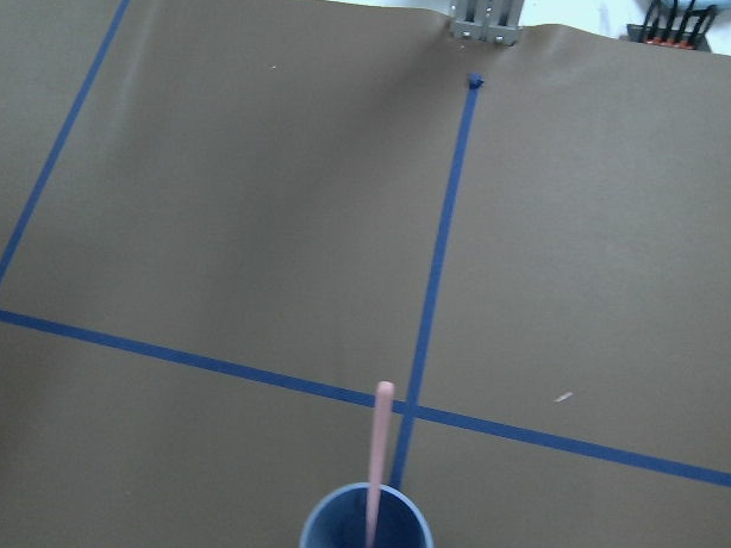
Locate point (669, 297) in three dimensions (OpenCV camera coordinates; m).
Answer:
(0.259, 0.020, 0.465)

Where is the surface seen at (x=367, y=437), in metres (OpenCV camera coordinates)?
(0.001, 0.133, 0.447)

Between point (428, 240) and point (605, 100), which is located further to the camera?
point (605, 100)

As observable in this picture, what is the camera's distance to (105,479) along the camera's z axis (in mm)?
451

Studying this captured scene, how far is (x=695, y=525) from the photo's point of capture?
40.9 centimetres

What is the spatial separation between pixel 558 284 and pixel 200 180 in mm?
347

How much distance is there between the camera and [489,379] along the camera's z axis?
0.45 meters

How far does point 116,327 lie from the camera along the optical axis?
49.2cm

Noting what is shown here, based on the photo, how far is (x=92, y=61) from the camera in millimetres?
590

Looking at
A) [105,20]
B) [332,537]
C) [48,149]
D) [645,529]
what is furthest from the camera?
[105,20]

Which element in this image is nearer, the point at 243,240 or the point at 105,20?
the point at 243,240

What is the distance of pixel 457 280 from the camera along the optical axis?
0.48m

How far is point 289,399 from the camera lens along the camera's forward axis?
1.512 feet

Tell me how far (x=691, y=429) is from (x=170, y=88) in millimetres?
573

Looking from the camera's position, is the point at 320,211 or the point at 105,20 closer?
the point at 320,211

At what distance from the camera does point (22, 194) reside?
0.54m

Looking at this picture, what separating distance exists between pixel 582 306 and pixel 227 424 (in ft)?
1.03

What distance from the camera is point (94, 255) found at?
516mm

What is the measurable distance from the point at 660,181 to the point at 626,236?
65mm

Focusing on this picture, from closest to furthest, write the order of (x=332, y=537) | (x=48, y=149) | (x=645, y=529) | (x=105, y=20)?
(x=332, y=537)
(x=645, y=529)
(x=48, y=149)
(x=105, y=20)

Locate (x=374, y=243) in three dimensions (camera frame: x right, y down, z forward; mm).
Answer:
(8, -28, 500)

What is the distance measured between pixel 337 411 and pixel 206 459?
4.43 inches

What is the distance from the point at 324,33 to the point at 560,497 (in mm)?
493
